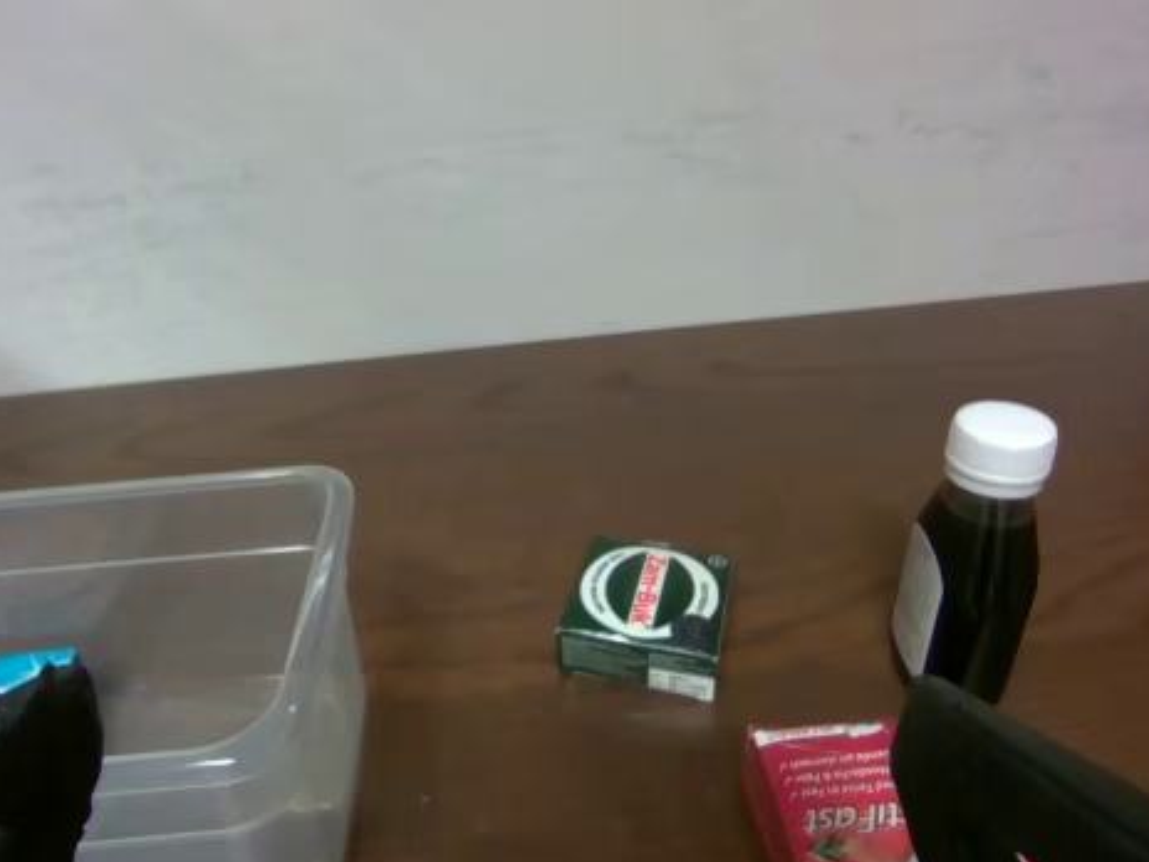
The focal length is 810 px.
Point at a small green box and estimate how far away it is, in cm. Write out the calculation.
Location: (647, 603)
Edges: (571, 599), (722, 629)
Size in pixels = sqrt((722 - 571)^2 + (629 - 599)^2) = 154 px
True size: about 6.0 cm
Depth = focal length * true size / size in pixels = 810 * 6.0 / 154 = 31.6 cm
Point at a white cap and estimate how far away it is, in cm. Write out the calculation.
Location: (1001, 447)
Edges: (1001, 402), (1001, 496)
Size in pixels = 496 - 402 = 94 px
True size: about 3.1 cm
Depth = focal length * true size / size in pixels = 810 * 3.1 / 94 = 26.7 cm
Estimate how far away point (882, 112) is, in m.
0.539
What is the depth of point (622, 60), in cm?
51.5
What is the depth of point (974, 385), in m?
0.496
